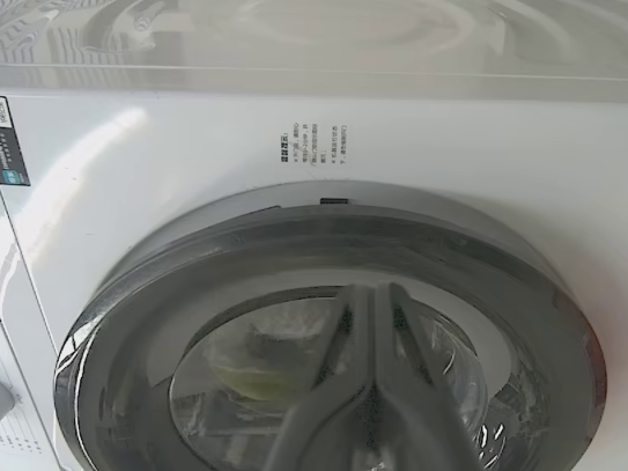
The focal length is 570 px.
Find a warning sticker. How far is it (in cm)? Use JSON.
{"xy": [312, 142], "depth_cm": 37.1}
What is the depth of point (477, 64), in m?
0.43
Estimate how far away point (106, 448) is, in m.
0.47
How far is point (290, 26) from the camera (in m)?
0.52
